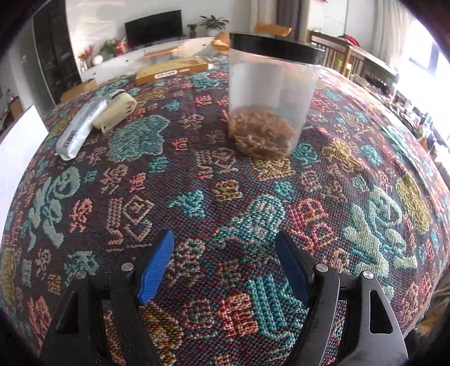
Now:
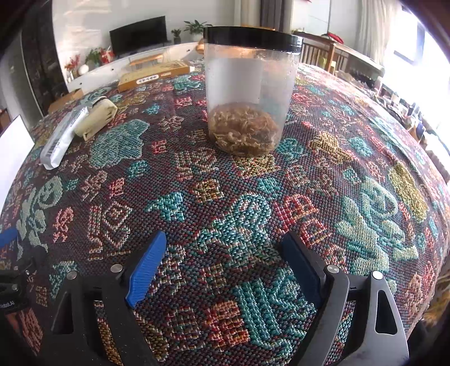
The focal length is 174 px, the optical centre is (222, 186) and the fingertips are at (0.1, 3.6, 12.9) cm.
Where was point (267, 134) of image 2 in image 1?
[284, 139]
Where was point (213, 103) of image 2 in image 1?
[234, 105]
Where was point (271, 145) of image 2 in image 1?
[288, 150]
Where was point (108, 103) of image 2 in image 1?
[128, 97]
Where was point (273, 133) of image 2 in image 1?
[290, 139]
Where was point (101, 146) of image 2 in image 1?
[120, 140]
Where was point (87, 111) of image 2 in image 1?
[105, 104]
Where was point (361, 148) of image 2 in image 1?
[372, 157]
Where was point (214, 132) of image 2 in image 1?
[234, 133]
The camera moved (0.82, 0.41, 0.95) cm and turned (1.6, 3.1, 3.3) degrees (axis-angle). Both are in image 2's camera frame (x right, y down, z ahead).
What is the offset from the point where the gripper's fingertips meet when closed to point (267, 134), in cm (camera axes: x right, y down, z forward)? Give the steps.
In image 1: (284, 139)
Lens distortion: small
Without the rotation = (284, 139) rotated by (-1.6, -3.1, -3.3) degrees = (271, 142)
Shift in y = 142 - 134 = 8 px, too small to triangulate
Depth by eye ~ 15.4 cm
Right of the camera ~ 4.2 cm
Down from the camera ~ -4.9 cm
From the fingertips = (right, down, depth) - fingertips = (4.2, -4.9, 15.4) - (0.1, 3.6, 12.9) = (4.1, -8.5, 2.5) cm
Between the fingers? no
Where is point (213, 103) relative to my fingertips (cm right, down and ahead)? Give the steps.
In image 1: (234, 105)
Lens distortion: small
Without the rotation = (234, 105) rotated by (-1.6, -3.1, -3.3) degrees = (220, 111)
Shift in y = 111 - 103 = 8 px, too small to triangulate
Depth by eye ~ 14.5 cm
Right of the camera ~ -0.8 cm
Down from the camera ~ -7.5 cm
From the fingertips = (right, down, depth) - fingertips = (-0.8, -7.5, 14.5) - (0.1, 3.6, 12.9) = (-0.9, -11.1, 1.6) cm
Between the fingers? no
